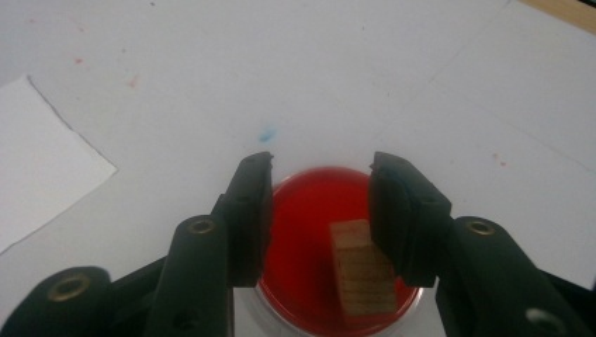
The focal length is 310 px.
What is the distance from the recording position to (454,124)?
0.636ft

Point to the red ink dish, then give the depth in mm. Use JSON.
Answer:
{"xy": [302, 232], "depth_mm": 136}

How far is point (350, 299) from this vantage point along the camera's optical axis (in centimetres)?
11.1

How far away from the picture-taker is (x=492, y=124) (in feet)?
0.643

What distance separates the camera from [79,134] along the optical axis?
172mm

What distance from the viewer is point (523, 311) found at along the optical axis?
4.9 centimetres

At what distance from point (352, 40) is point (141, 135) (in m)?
0.163

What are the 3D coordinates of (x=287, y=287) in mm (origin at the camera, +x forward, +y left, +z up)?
(123, 4, -48)

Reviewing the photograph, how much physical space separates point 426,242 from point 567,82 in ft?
0.777

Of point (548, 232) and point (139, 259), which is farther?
point (548, 232)

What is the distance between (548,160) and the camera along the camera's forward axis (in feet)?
0.603

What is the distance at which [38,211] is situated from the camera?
14.7cm

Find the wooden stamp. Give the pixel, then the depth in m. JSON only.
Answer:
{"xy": [361, 267], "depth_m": 0.104}

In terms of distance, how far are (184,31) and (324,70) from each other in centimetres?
10.7

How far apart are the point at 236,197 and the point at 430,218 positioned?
48 millimetres

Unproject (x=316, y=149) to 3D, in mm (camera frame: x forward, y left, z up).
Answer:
(177, -12, 11)

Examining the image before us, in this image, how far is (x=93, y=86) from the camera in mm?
191

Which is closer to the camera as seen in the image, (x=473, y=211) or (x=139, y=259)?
(x=139, y=259)
